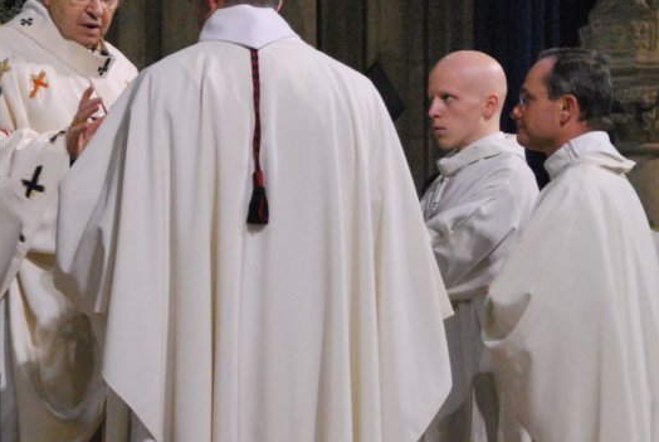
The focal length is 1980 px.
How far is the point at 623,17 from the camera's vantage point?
404 inches

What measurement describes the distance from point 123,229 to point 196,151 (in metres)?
0.24

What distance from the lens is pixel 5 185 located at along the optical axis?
4.81 metres

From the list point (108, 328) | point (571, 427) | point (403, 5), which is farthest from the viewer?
point (403, 5)

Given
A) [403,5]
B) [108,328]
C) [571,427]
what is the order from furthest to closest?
[403,5] → [571,427] → [108,328]

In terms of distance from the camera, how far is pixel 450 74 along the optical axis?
5.44 metres

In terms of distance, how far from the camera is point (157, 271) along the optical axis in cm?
418

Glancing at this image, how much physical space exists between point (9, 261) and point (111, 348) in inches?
34.8

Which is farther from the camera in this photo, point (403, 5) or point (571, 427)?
point (403, 5)

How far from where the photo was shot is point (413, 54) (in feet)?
30.4

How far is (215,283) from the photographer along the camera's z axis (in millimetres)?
4249

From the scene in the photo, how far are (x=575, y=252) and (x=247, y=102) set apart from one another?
1075 mm

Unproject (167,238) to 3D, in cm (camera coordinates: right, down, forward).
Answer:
(-34, 4, 421)

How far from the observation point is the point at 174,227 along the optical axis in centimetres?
421

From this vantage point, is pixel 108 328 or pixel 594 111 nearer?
pixel 108 328

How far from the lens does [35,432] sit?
4583 mm

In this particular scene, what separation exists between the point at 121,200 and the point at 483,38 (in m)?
4.81

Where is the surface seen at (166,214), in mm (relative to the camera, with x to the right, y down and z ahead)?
(-342, -13, 4202)

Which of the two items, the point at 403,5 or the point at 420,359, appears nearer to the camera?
the point at 420,359

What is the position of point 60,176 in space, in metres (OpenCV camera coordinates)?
(-0.64, -0.11, 4.80)

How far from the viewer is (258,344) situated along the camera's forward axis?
4.25 metres

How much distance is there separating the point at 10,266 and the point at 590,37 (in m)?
7.34

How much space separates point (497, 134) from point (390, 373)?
1281mm
